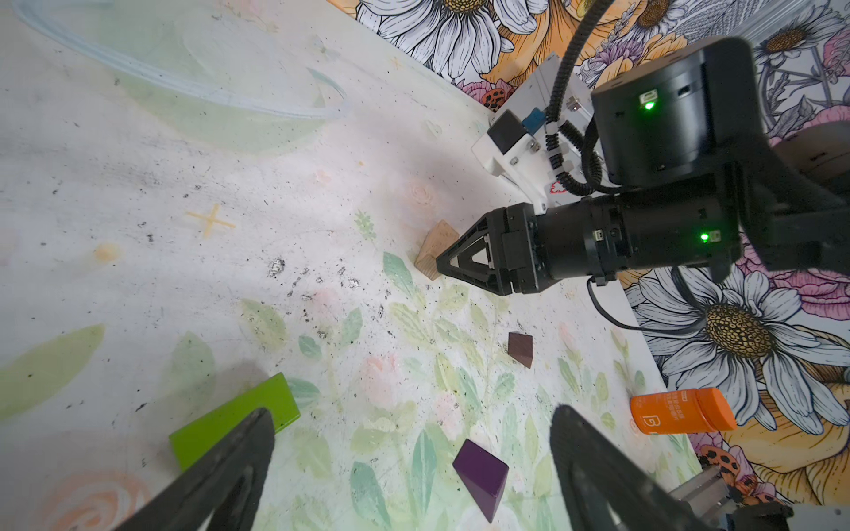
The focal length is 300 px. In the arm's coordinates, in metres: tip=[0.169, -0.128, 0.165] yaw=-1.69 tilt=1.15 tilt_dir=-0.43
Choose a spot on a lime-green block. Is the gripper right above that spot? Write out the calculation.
Lime-green block: pixel (196, 437)
Where the gripper would land: (281, 450)
Error right in the picture ~ -0.052 m
Error up in the picture ~ 0.004 m
Picture right, in the arm's axes = (cos(yaw), sin(yaw)) = (cos(-1.69), sin(-1.69)) = (-0.119, -0.993)
Picture up, in the arm's axes = (-sin(yaw), cos(yaw)) = (0.993, -0.119)
Move = error right * picture right + error up * picture up = -0.052 * (-0.119, -0.993) + 0.004 * (0.993, -0.119) = (0.010, 0.051) m
Goal = tip + move = (0.169, -0.128) + (0.010, 0.051) = (0.179, -0.077) m
Distance to move = sqrt(0.010**2 + 0.051**2) = 0.052 m
Lined up (within 0.02 m)? 0.052 >= 0.02, so no
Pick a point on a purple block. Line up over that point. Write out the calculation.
Purple block: pixel (482, 471)
Where the gripper would land: (281, 450)
Error right in the picture ~ 0.167 m
Error up in the picture ~ -0.013 m
Picture right, in the arm's axes = (cos(yaw), sin(yaw)) = (cos(-1.69), sin(-1.69)) = (-0.119, -0.993)
Picture up, in the arm's axes = (-sin(yaw), cos(yaw)) = (0.993, -0.119)
Move = error right * picture right + error up * picture up = 0.167 * (-0.119, -0.993) + (-0.013) * (0.993, -0.119) = (-0.033, -0.164) m
Goal = tip + move = (0.169, -0.128) + (-0.033, -0.164) = (0.136, -0.292) m
Distance to move = sqrt((-0.033)**2 + (-0.164)**2) = 0.167 m
Lined up to begin with (within 0.02 m)? 0.167 >= 0.02, so no
